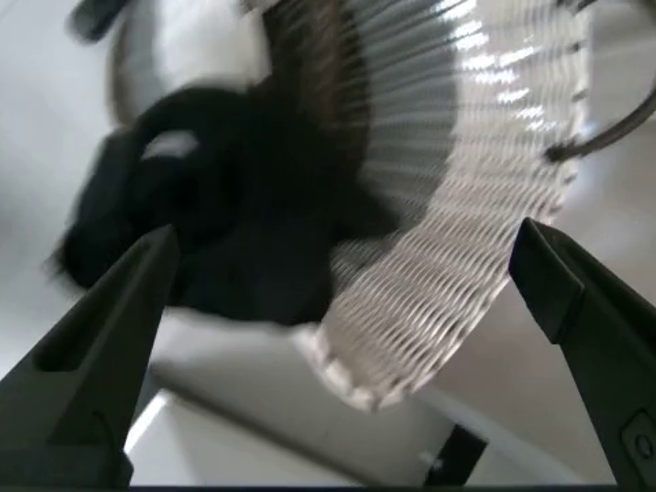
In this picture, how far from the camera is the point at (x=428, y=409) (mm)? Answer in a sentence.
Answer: The distance from the camera to the point at (x=428, y=409) is 1097 mm.
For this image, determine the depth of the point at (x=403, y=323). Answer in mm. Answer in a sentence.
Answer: The point at (x=403, y=323) appears at a camera distance of 407 mm.
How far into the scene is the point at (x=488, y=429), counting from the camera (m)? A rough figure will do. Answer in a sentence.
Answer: Along the camera's viewing axis, the point at (x=488, y=429) is 0.91 m out.
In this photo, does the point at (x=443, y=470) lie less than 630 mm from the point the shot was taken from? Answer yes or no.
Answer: No
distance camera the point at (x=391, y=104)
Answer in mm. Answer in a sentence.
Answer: From the viewpoint of this photo, the point at (x=391, y=104) is 580 mm away.
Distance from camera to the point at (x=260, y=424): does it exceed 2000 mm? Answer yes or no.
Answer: No
